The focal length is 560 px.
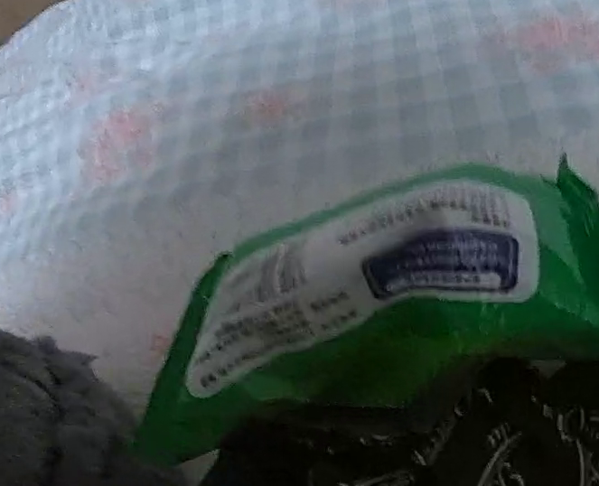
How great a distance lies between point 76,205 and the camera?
0.24 metres

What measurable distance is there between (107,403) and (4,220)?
189 mm

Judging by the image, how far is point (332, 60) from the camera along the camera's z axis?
21.8cm

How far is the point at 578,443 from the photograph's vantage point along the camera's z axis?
3.12 inches

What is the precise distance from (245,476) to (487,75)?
15.0 centimetres

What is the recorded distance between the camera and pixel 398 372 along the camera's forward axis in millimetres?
91

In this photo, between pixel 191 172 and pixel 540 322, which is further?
pixel 191 172

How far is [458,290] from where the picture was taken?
86 millimetres

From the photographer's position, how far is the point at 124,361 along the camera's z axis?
0.17 meters

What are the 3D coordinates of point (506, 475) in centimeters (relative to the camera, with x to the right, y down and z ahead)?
(3.3, 3.9, 8.1)

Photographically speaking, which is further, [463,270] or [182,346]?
[182,346]

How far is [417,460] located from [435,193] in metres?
0.05

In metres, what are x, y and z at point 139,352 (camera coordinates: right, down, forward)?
(-0.053, 0.034, 0.173)

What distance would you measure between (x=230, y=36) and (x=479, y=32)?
0.415ft

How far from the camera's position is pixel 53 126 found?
0.990ft

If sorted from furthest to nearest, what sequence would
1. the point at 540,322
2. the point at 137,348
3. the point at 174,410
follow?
the point at 137,348 → the point at 174,410 → the point at 540,322

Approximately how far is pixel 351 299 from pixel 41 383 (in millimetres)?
79

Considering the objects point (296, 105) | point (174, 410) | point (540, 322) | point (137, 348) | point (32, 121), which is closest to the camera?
point (540, 322)

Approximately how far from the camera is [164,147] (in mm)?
231

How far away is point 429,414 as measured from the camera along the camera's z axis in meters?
0.09

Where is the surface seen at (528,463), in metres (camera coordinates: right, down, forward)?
(0.037, 0.037, 0.081)
